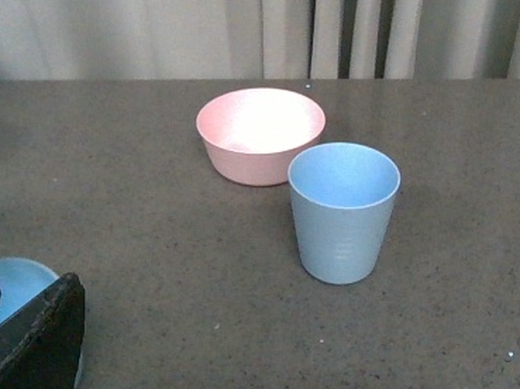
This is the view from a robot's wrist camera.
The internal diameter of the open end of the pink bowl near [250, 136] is 11 cm.
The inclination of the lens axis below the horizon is 37 degrees.
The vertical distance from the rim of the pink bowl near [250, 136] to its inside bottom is 4 cm.
